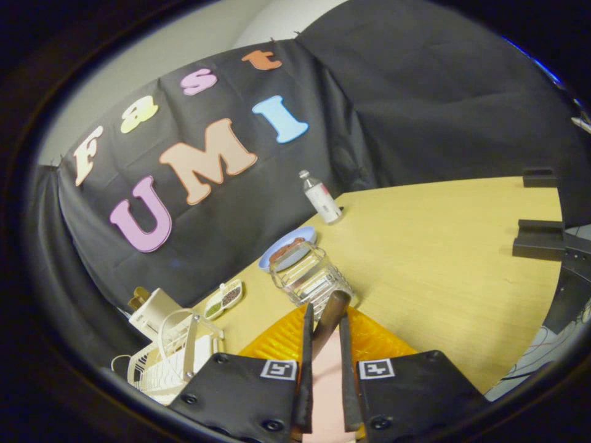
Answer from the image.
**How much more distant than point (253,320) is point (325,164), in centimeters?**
58.3 cm

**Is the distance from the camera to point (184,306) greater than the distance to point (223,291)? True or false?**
true

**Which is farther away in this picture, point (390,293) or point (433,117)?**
point (433,117)

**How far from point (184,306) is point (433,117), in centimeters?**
153.1 cm

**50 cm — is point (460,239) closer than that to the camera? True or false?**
true

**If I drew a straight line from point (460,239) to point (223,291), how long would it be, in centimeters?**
67.9 cm

